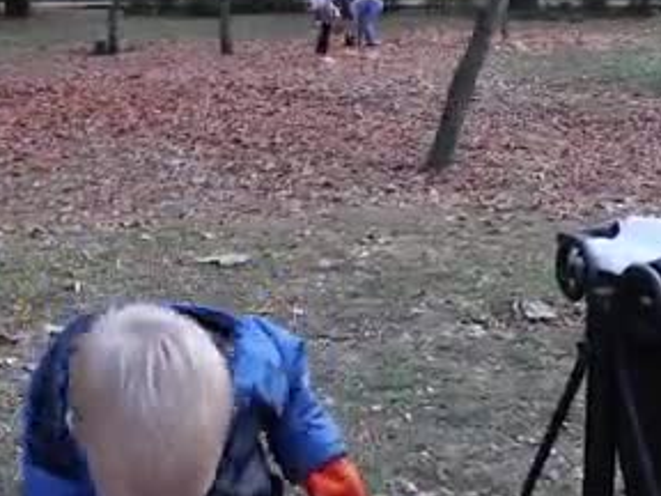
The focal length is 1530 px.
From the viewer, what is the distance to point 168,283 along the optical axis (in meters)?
6.17

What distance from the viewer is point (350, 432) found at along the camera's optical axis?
4.24m

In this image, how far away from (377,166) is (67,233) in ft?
9.84

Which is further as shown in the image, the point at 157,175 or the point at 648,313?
the point at 157,175

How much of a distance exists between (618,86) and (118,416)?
47.7ft

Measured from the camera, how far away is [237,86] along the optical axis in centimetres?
1607

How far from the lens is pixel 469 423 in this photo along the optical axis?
170 inches

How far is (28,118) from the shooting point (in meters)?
13.4

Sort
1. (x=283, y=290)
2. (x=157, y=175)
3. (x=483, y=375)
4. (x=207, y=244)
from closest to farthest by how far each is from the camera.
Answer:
1. (x=483, y=375)
2. (x=283, y=290)
3. (x=207, y=244)
4. (x=157, y=175)

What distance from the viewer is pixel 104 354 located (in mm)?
1924

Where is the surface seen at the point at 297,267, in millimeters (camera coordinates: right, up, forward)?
(-139, -82, 6396)

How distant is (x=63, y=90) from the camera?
15.9m

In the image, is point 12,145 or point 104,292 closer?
point 104,292

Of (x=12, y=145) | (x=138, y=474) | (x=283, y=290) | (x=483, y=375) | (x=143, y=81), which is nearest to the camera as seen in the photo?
(x=138, y=474)

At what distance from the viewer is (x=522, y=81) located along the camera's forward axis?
16733mm

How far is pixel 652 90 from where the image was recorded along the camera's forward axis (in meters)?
15.3

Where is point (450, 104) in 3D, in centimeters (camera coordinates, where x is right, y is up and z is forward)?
(78, 93, 991)

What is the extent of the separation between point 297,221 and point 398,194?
4.24 ft

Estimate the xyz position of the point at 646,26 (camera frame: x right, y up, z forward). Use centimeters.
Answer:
(598, 419, 2909)

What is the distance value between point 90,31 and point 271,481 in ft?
90.2

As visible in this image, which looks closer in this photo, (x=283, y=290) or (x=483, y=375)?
(x=483, y=375)

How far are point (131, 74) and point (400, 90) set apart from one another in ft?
12.8

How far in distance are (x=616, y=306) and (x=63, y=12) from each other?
35.5 metres
